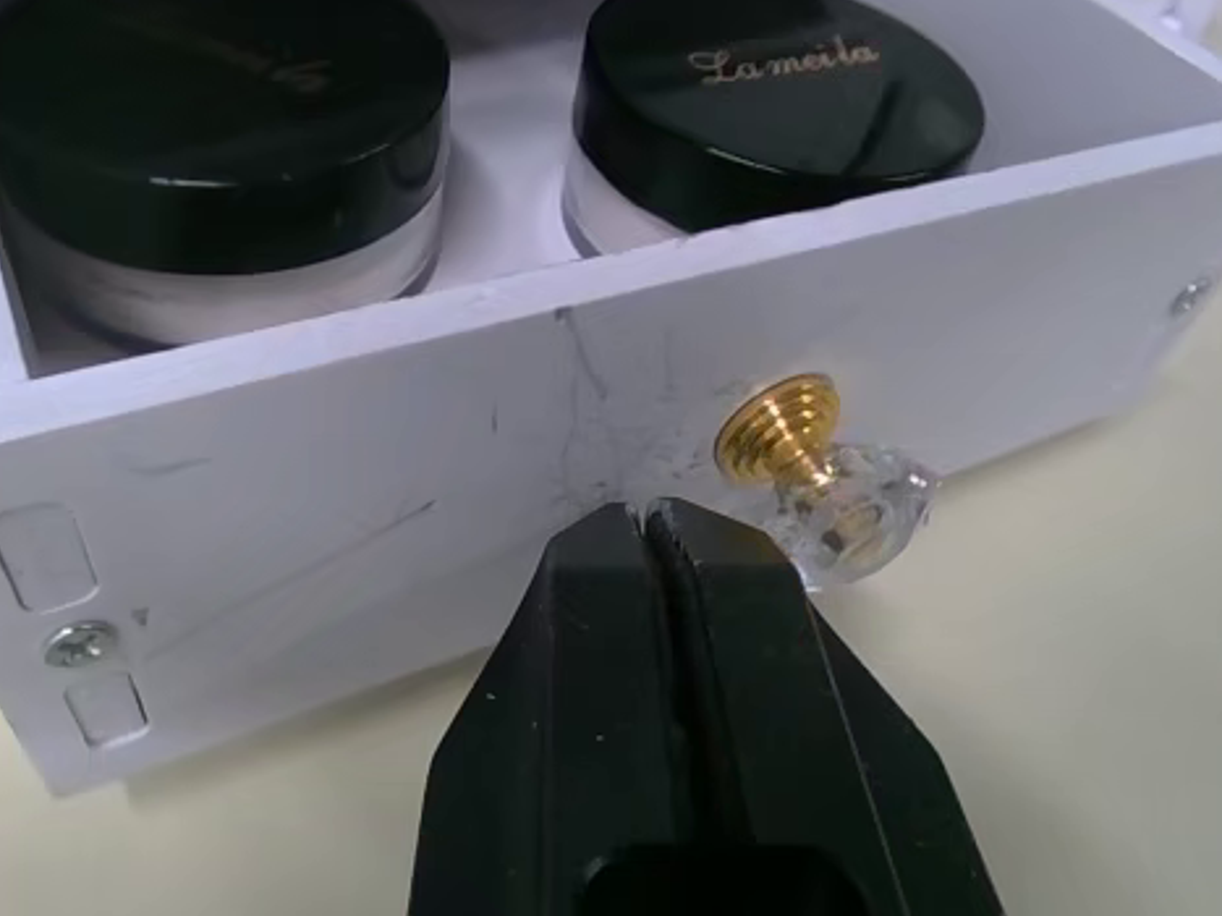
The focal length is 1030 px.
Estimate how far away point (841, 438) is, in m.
0.114
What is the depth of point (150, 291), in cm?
11.8
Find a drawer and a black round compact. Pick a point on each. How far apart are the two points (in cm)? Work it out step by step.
Drawer: pixel (299, 511), depth ≈ 8.8 cm
Black round compact: pixel (741, 98), depth ≈ 12.5 cm
Offset in the image plane ≈ 6.6 cm
Depth offset = 12.5 - 8.8 = 3.7 cm
Distance = sqrt(offset in the image plane^2 + depth offset^2) = sqrt(6.6^2 + 3.7^2) = 7.6 cm
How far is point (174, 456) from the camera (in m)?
0.076
